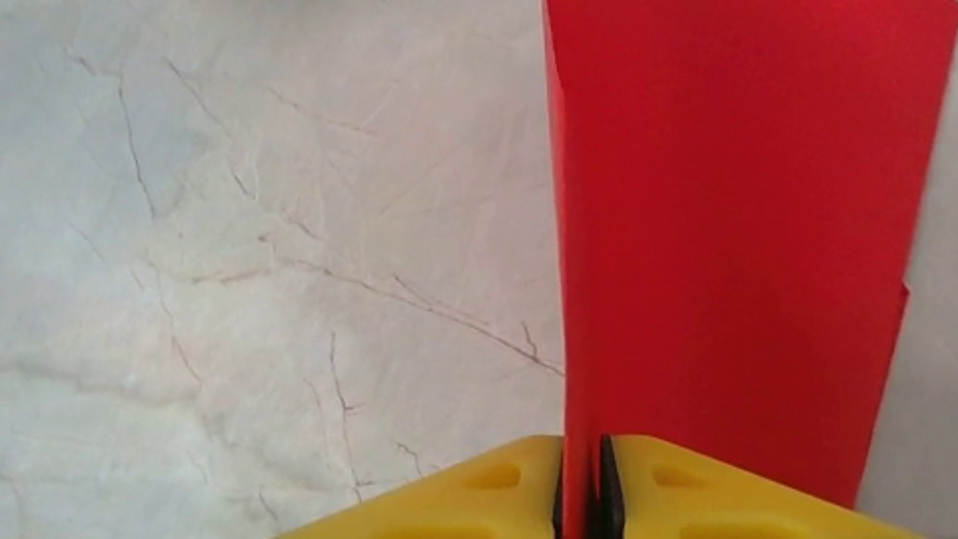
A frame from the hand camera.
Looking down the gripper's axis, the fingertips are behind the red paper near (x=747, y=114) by 2.7in.
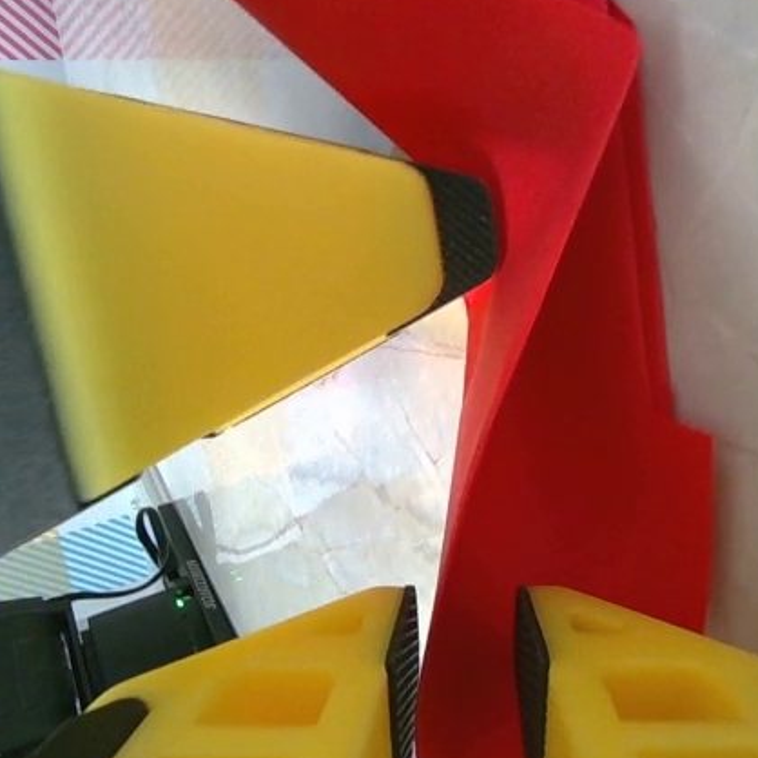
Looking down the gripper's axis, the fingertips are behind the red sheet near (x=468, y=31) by 1.1in.
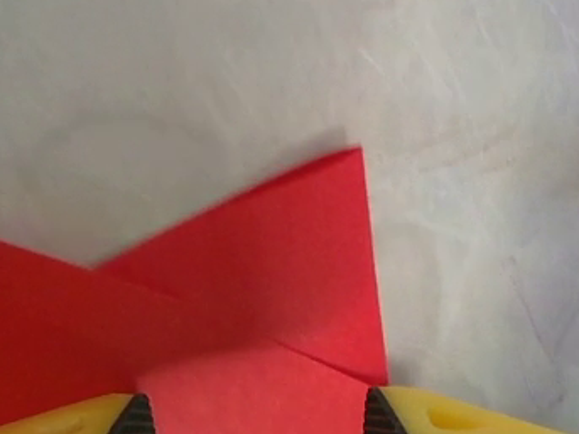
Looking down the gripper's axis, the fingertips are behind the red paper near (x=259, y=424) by 0.4in.
